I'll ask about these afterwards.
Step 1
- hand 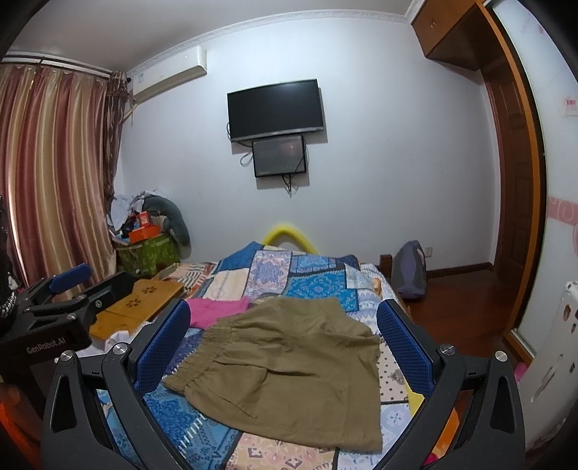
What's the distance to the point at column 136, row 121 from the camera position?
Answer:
174.8 centimeters
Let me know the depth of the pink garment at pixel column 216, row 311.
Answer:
72.7 centimeters
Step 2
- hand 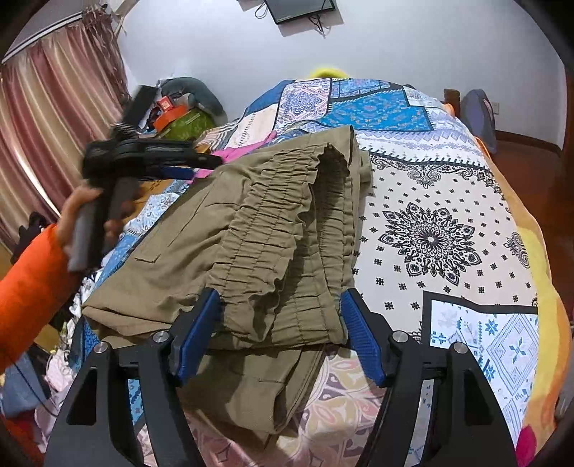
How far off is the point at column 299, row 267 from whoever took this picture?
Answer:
13.6 centimeters
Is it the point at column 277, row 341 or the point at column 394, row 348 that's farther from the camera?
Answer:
The point at column 277, row 341
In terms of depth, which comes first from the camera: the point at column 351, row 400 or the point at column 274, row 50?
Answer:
The point at column 351, row 400
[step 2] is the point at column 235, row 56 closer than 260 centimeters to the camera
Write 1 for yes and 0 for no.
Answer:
1
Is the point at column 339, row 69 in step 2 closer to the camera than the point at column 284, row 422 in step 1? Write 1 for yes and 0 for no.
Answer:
0
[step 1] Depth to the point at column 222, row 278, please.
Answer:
93.2 centimeters
